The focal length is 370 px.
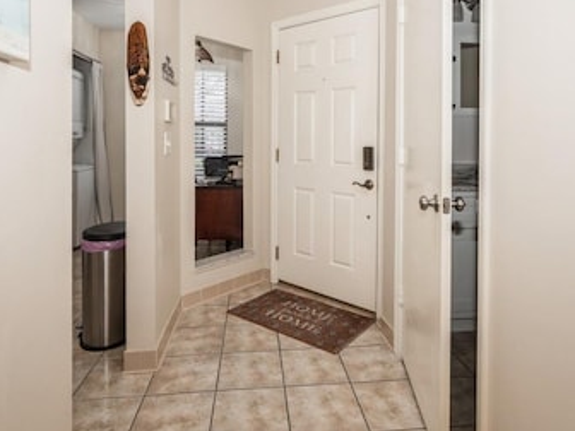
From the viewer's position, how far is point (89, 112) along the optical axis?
4.46 meters

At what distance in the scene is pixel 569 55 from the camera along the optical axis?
0.94m

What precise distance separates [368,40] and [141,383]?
8.24ft

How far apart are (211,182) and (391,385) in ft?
10.2

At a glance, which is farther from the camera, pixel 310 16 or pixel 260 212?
pixel 260 212

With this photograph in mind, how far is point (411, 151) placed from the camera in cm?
187

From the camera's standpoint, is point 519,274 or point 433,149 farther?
point 433,149

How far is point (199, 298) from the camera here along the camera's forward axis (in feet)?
9.82

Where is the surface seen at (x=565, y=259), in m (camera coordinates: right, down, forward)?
(0.77, 0.11, 1.03)

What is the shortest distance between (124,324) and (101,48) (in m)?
3.85

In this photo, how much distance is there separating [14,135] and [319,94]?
2.27 meters

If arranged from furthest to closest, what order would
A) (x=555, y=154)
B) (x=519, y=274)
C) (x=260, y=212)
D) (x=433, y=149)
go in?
(x=260, y=212)
(x=433, y=149)
(x=519, y=274)
(x=555, y=154)

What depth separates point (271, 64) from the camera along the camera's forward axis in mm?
3022

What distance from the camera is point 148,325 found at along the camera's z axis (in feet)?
7.07

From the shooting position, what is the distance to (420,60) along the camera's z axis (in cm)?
164

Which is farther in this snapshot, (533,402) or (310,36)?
(310,36)

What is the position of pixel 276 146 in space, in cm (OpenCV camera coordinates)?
(-9, -62, 313)

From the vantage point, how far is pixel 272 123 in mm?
3079

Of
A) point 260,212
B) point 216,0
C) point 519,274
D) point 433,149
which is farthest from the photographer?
point 260,212

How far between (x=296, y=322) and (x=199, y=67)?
12.0 feet

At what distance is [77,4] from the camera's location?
11.7ft

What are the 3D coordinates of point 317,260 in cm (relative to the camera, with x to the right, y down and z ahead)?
(25, 33, 306)

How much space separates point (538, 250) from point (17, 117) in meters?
1.45
